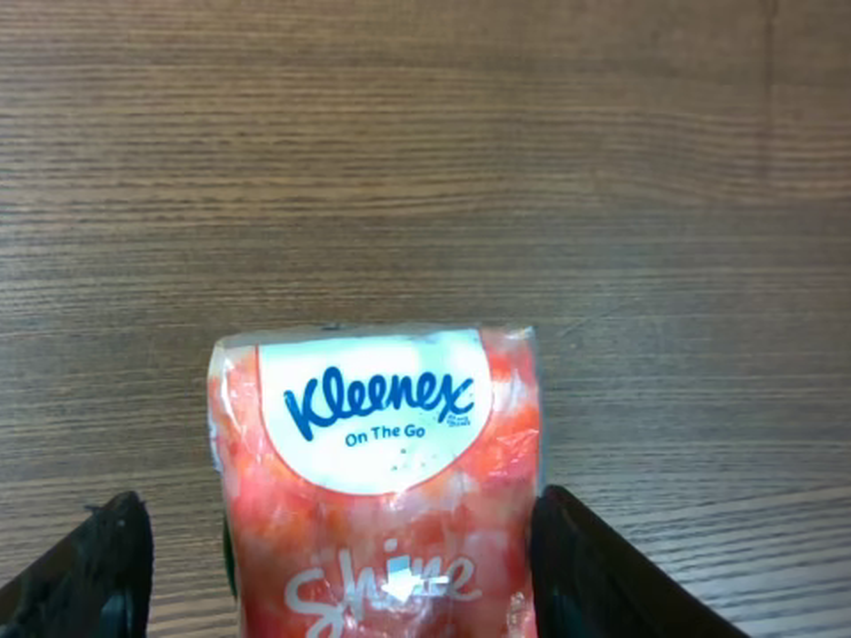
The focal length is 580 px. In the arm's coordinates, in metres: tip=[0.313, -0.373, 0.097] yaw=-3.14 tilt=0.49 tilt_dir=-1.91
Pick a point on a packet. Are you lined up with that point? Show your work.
Packet: at (376, 424)
Spot straight below the gripper: (349, 523)
Offset right in the image ≈ 0.001 m
Offset up in the image ≈ 0.019 m
Image right, in the arm's axes = (cos(yaw), sin(yaw)) = (cos(-3.14), sin(-3.14)) = (-1.000, -0.002)
Image up, in the arm's axes = (-sin(yaw), cos(yaw)) = (0.002, -1.000)
Move = offset right × image right + offset up × image up = 0.001 × (-1.000, -0.002) + 0.019 × (0.002, -1.000) = (-0.001, -0.019) m
Target = tip + move = (0.313, -0.373) + (-0.001, -0.019) = (0.312, -0.392) m
Length of the move = √((-0.001)² + (-0.019)²) = 0.019 m
Lined up (within 0.02 m)? 0.019 < 0.02, so yes
